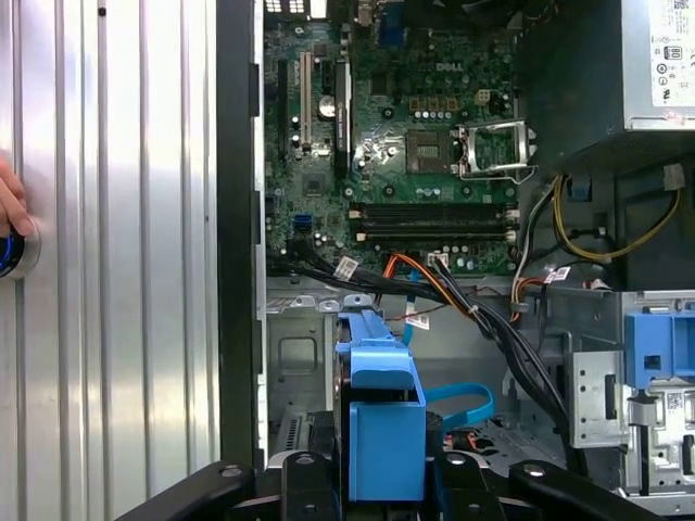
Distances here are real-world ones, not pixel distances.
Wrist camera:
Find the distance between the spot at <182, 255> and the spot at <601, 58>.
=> Around 384 mm.
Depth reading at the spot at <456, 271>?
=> Around 413 mm.
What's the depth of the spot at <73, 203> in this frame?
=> Around 416 mm.
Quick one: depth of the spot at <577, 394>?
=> Around 270 mm.
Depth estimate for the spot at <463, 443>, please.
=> Around 386 mm.
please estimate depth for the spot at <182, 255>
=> Around 420 mm.
